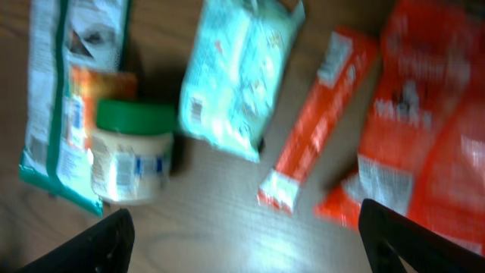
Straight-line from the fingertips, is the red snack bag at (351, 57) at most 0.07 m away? Nope.
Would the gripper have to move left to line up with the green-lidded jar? Yep.
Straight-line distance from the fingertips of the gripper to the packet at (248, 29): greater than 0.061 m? Yep.
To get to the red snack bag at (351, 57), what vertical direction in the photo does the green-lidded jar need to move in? Up.
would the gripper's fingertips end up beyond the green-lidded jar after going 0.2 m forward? Yep.
